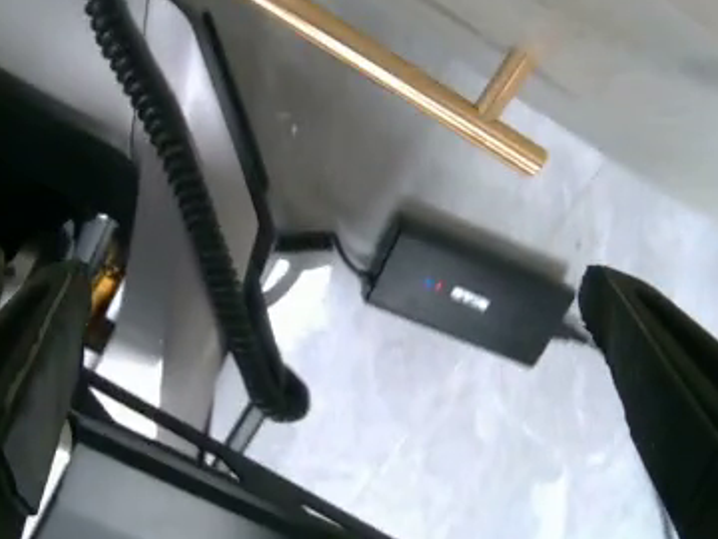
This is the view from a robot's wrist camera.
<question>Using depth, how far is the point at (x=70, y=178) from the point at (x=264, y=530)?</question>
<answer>29.3 centimetres</answer>
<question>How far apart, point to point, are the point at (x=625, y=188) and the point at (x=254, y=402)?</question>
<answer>45.4 centimetres</answer>
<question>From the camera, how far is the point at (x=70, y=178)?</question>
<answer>44.0 centimetres</answer>
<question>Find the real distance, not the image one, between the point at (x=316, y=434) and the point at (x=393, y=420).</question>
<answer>9.9 centimetres</answer>
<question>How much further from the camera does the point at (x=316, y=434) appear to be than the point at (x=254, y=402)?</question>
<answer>30.2 centimetres</answer>
